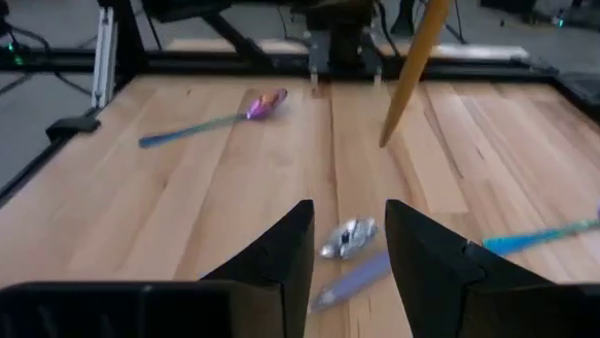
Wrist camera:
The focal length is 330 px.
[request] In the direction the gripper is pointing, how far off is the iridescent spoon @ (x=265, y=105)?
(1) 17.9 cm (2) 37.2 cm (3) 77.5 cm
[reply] (2)
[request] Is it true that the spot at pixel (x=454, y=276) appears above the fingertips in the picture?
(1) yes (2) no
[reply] (2)
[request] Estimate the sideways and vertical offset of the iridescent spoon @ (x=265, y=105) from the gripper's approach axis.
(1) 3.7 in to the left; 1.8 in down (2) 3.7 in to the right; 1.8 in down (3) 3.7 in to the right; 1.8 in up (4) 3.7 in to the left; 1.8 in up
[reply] (1)
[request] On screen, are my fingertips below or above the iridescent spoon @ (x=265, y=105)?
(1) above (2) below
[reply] (2)
